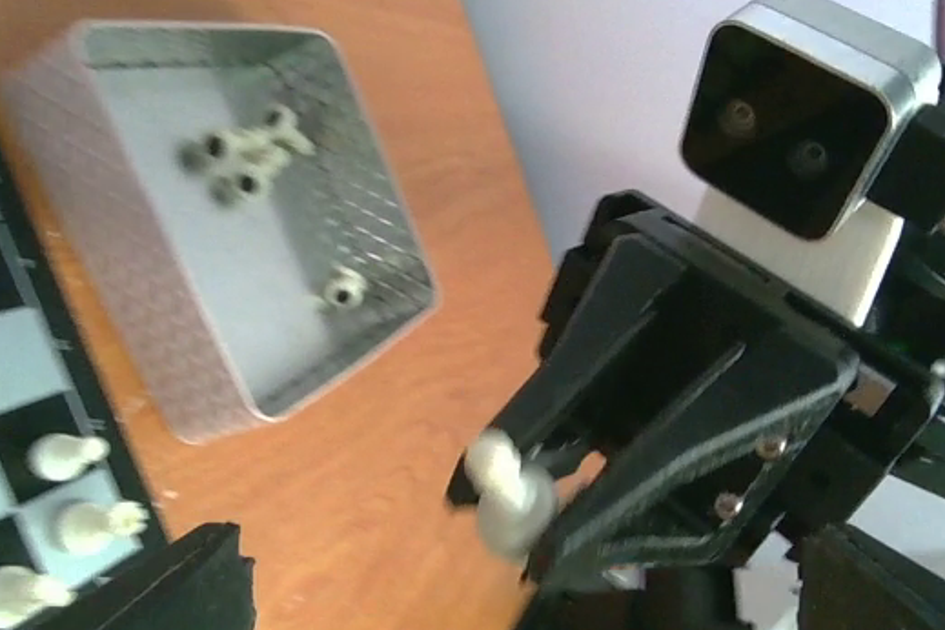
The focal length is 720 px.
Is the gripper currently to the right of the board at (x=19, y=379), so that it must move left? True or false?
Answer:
true
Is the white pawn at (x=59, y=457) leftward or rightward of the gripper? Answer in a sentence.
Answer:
Measured against the claw, the white pawn at (x=59, y=457) lies left.
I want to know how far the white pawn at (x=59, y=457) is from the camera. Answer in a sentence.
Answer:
Looking through the camera, the white pawn at (x=59, y=457) is about 23.8 centimetres away.
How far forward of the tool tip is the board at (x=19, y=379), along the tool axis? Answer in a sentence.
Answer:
Measured along the approach axis, the fingertips are short of the board at (x=19, y=379) by 13.4 centimetres.
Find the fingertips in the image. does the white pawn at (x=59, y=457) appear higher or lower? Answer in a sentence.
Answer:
The white pawn at (x=59, y=457) is higher in the image.
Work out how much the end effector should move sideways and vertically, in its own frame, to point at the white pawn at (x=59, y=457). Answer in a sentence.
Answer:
The alignment correction needed for the white pawn at (x=59, y=457) in the gripper frame is 15.7 centimetres left and 7.3 centimetres down.
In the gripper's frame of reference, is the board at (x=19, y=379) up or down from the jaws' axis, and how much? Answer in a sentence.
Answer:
The gripper's vertical error to the board at (x=19, y=379), expressed in its own frame, is 5.1 centimetres down.
